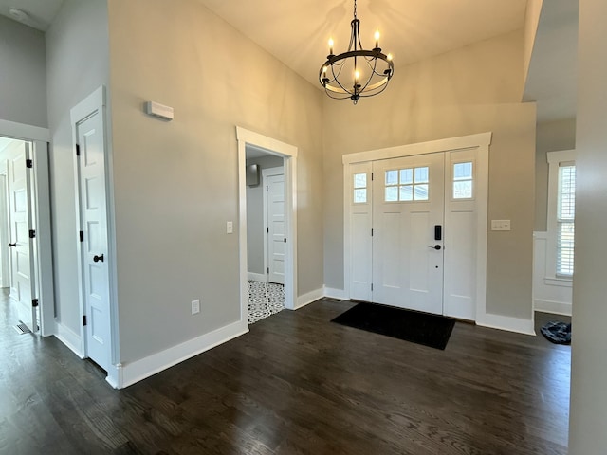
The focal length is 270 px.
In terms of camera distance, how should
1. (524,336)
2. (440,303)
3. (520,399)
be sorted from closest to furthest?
(520,399)
(524,336)
(440,303)

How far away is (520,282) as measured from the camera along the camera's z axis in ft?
10.1

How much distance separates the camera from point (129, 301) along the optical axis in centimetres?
219

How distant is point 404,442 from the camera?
1610 millimetres

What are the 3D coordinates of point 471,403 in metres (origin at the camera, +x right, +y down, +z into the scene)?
(1.20, 1.26, 1.94)

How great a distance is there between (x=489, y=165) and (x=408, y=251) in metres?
1.43

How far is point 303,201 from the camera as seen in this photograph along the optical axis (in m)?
4.13

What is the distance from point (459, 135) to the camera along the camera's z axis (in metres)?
3.38

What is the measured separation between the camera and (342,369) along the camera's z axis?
2.40 meters

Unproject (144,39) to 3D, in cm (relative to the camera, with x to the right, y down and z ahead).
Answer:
(-132, -156, 225)

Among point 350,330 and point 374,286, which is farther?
point 374,286

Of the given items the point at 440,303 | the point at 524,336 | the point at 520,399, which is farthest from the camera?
the point at 440,303

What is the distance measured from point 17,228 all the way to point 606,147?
5439mm

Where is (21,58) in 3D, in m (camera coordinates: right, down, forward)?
(-2.93, -1.76, 2.82)

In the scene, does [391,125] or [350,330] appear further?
[391,125]

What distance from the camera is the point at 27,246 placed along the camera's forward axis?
10.6ft

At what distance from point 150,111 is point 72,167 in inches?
42.7

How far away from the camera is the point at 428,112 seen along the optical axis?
141 inches

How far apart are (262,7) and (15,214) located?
4068 millimetres

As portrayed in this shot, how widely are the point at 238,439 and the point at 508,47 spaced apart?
177 inches

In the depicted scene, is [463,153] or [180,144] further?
[463,153]

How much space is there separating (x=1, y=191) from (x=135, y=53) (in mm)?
4490

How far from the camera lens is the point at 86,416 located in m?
1.83
